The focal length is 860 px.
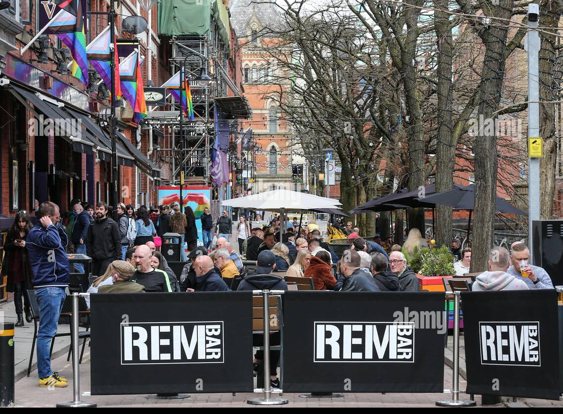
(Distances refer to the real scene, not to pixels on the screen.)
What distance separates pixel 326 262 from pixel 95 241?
17.0ft

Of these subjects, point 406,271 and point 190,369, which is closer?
point 190,369

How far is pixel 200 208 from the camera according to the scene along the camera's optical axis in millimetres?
35036

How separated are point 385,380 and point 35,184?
14788 mm

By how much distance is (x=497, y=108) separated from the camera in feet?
46.7

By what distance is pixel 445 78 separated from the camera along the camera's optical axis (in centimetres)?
1881

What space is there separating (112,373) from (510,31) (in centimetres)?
2417

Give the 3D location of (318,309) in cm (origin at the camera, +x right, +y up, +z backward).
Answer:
(35, -96, -805)

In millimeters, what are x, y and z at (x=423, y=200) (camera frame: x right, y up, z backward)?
(2904, 126, -17512)

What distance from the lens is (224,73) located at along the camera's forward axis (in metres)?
63.5

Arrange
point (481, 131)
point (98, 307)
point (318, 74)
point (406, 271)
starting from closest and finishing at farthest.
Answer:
point (98, 307)
point (406, 271)
point (481, 131)
point (318, 74)

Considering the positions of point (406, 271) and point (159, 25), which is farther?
point (159, 25)

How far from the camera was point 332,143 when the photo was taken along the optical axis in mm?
40491

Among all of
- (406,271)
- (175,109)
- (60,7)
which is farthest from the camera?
(175,109)

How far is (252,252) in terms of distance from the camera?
1930 centimetres

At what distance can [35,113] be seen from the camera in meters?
18.6

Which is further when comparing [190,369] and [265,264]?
[265,264]

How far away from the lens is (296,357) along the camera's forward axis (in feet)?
26.6

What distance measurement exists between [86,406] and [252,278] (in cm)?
235

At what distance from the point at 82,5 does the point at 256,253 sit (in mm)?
8017

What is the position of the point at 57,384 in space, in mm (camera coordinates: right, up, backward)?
(-2488, -1963, -9468)

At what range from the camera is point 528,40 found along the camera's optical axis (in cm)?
1239

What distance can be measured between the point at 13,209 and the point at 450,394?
12.9 metres
